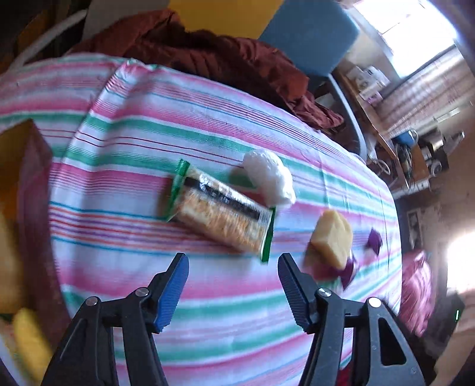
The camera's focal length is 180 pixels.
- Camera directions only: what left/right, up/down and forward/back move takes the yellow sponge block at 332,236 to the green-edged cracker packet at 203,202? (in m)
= left by 0.151; up by 0.041; back by 0.055
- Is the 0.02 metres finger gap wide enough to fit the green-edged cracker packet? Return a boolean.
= False
